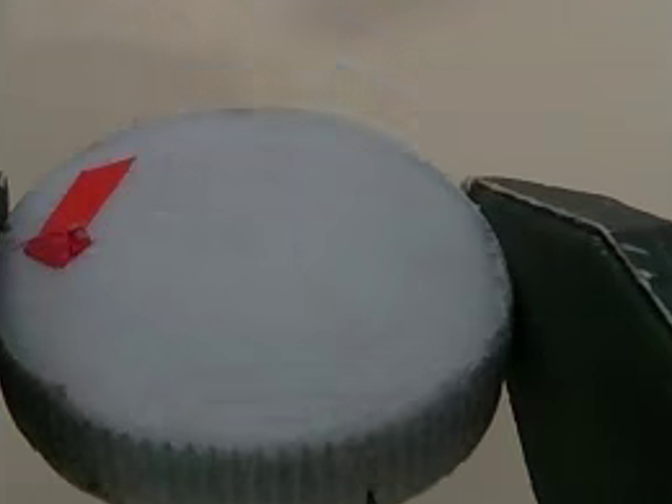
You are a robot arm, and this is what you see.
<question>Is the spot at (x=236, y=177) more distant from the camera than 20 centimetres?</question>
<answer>no</answer>
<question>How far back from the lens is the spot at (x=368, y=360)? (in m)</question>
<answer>0.082 metres</answer>
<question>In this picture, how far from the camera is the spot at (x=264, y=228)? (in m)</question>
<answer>0.093 metres</answer>
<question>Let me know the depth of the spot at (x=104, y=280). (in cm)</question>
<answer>8.7 centimetres</answer>
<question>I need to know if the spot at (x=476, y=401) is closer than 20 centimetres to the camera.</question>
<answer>yes</answer>
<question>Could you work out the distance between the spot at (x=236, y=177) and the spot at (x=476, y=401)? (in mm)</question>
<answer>30 millimetres</answer>
